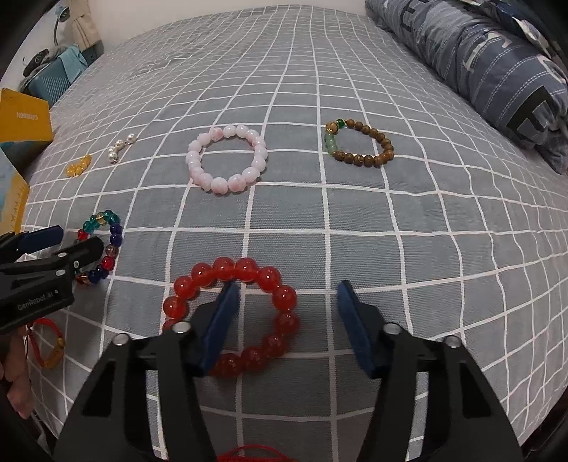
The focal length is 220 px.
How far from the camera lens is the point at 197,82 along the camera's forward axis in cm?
26.0

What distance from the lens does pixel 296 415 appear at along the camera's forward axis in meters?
0.084

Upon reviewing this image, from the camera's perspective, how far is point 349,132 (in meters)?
0.181

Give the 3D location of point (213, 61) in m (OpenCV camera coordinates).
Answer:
(-0.156, -0.349, 0.328)

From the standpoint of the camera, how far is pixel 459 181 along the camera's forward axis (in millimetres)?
155

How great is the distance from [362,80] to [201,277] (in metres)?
0.341

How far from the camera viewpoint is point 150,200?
0.467 feet

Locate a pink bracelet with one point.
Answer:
(227,187)

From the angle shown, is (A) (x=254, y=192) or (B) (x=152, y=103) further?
(B) (x=152, y=103)

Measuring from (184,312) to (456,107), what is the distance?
0.482 m

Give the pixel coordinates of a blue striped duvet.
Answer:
[497, 64]

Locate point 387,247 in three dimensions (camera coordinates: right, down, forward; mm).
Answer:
(62, 10, 131)

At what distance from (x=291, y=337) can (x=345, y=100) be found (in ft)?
0.809

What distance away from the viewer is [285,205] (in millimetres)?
143

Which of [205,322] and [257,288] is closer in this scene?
[205,322]

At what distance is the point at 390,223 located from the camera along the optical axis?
139 millimetres

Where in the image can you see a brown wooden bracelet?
(380, 156)

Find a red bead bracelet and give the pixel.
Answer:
(245,268)

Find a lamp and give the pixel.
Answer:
(63, 14)

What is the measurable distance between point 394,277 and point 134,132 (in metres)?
0.299

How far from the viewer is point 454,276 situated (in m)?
0.119
